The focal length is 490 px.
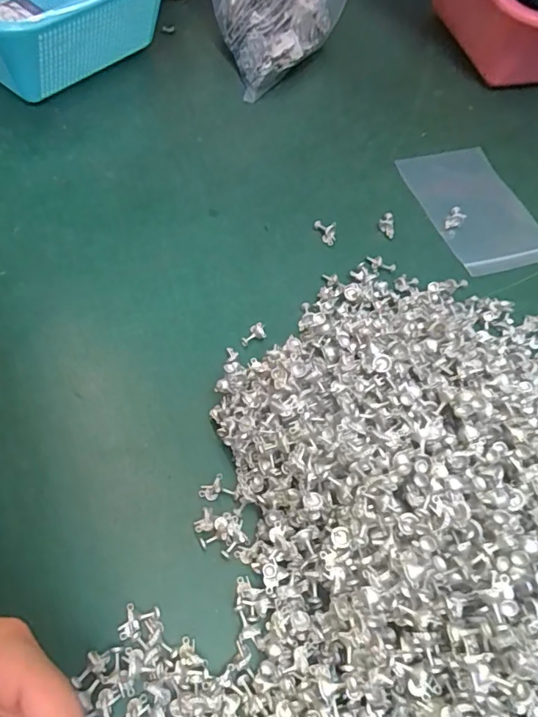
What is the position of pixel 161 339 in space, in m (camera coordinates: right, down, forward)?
(-0.068, -0.011, 0.299)

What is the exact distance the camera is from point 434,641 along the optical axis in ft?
0.645

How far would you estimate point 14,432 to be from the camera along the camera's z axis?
25.3 centimetres

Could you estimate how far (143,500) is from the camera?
0.815 feet

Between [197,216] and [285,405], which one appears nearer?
[285,405]

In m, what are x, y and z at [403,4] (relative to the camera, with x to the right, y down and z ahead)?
(0.136, -0.372, 0.565)

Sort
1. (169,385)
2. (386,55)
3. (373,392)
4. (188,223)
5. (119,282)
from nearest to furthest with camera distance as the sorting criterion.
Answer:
(373,392)
(169,385)
(119,282)
(188,223)
(386,55)

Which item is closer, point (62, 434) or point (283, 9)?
point (62, 434)

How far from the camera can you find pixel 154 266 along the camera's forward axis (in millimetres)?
330

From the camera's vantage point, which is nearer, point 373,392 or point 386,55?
point 373,392

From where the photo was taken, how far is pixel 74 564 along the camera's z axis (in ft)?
0.741

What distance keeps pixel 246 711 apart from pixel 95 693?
0.218 ft

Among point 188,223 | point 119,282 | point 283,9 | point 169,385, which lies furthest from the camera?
point 283,9

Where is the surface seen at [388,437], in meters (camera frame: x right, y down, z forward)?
(0.053, 0.037, 0.232)

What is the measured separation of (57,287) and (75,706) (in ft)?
0.760

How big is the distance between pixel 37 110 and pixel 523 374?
386 millimetres

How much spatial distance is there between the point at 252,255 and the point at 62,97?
8.24 inches

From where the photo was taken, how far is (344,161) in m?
0.419

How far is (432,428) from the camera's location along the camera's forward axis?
9.15 inches

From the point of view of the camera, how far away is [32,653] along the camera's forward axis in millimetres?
161

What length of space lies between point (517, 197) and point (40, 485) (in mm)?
416

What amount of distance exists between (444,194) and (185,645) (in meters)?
0.368

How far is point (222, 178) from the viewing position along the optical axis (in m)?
0.380
